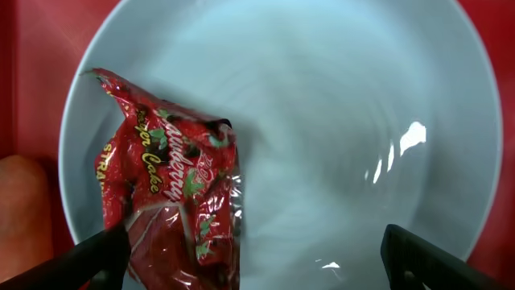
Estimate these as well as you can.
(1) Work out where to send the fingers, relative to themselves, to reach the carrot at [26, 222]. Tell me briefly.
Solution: 3.4 inches to the left, 0.1 inches up and 0.1 inches forward from the fingertips.
